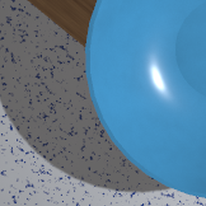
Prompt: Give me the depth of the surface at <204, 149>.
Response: Approximately 41.4 centimetres

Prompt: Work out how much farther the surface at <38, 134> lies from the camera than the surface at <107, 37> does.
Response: Approximately 7.4 centimetres

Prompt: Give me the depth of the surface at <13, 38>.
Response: Approximately 44.2 centimetres

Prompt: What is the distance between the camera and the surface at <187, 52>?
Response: Approximately 41.7 centimetres

